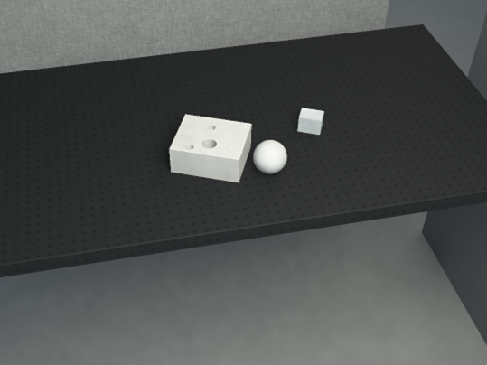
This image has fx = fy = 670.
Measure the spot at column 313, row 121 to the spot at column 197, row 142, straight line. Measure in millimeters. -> 224
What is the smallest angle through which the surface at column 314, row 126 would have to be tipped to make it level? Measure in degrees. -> 90
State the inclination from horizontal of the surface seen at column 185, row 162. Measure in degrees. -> 90
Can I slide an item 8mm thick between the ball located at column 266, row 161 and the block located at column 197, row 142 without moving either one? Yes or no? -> Yes.
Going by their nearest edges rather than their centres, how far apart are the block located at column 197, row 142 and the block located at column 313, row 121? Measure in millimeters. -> 97
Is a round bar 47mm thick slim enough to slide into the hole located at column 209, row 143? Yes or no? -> No.
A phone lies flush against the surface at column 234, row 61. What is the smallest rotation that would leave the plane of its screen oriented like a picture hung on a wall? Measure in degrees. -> 90
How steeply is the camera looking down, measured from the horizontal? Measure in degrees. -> 43
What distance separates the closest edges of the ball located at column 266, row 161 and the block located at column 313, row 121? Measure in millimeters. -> 91
